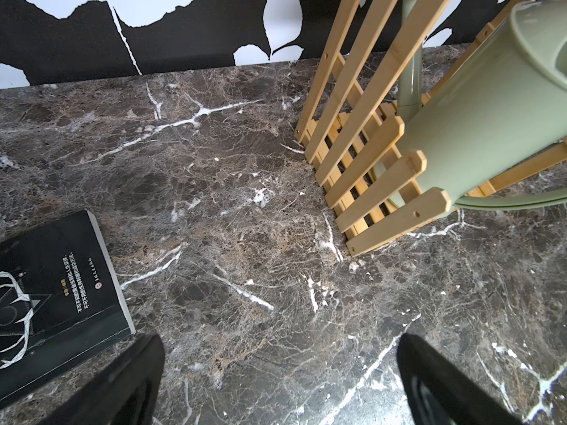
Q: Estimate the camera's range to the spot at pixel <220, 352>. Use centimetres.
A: 27.4
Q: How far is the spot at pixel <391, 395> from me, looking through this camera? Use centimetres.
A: 29.2
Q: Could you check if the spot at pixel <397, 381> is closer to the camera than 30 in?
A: yes
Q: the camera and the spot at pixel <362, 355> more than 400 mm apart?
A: no
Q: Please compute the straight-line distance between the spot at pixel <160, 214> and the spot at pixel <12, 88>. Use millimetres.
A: 279
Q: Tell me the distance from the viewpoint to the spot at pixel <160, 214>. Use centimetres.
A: 31.4
